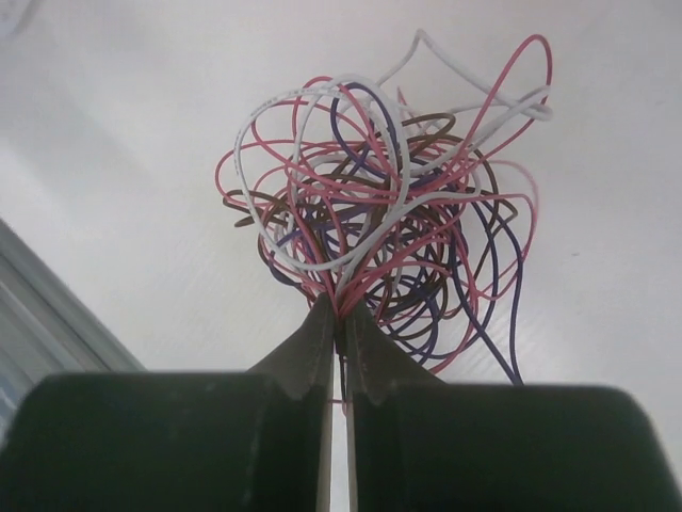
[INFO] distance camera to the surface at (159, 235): 315mm.
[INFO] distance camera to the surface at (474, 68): 274mm.
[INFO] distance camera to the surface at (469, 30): 275mm.
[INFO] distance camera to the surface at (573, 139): 262mm.
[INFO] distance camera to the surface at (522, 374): 264mm.
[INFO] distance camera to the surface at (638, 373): 252mm.
